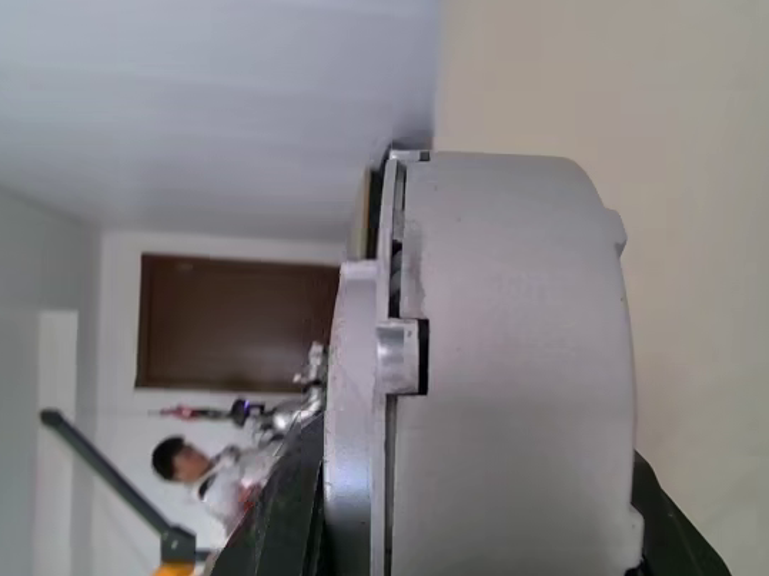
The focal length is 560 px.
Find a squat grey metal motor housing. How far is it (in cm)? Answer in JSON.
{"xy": [482, 519], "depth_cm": 5.9}
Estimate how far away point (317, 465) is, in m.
0.078
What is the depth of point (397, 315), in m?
0.067
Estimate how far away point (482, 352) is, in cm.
6.1
